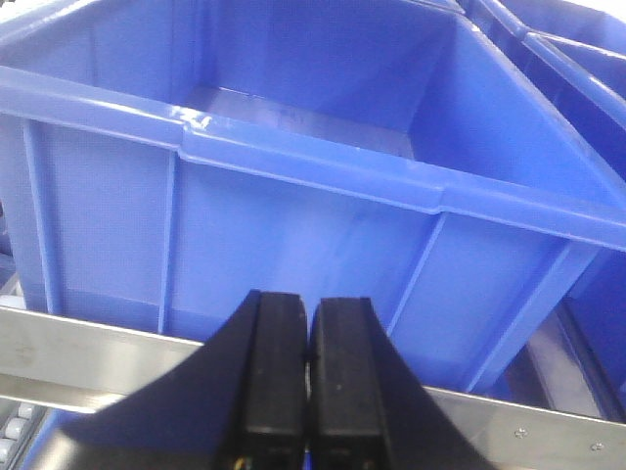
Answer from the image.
Question: Find the distance between the big dark-blue plastic bin seen at (x=323, y=220) and the camera.
Answer: 25.7 centimetres

Question: Identify the one closer to the camera: the point at (x=162, y=406) or the point at (x=392, y=315).
Answer: The point at (x=162, y=406)

Question: Camera-to-point at (x=358, y=76) range?
Answer: 66.1 centimetres

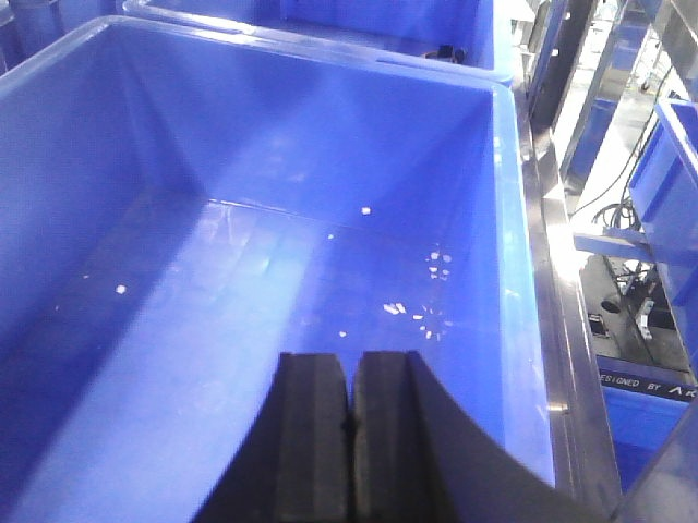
Question: Find the distance between the blue bin seen at (x=218, y=272) and the camera.
Answer: 47.5 centimetres

Question: Identify the one closer to the camera: the point at (x=407, y=469) or the point at (x=89, y=287).
Answer: The point at (x=407, y=469)

Question: Camera-to-point at (x=254, y=496) range?
Answer: 7.4 centimetres

